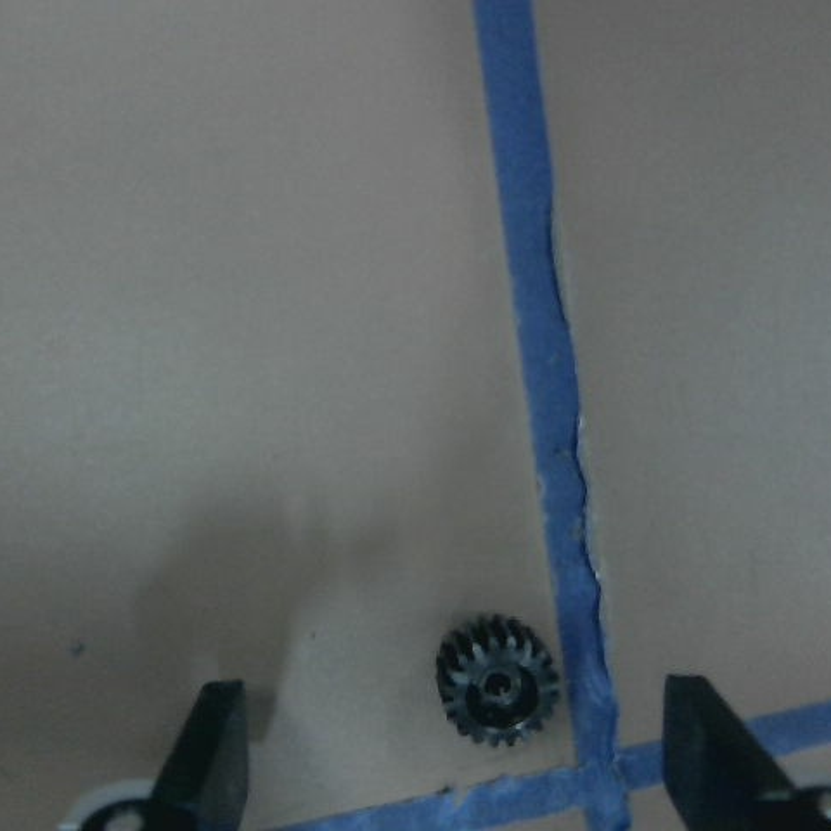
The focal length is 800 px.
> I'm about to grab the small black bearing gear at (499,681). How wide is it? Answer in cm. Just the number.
2.2
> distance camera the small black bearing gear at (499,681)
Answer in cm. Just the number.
15.1
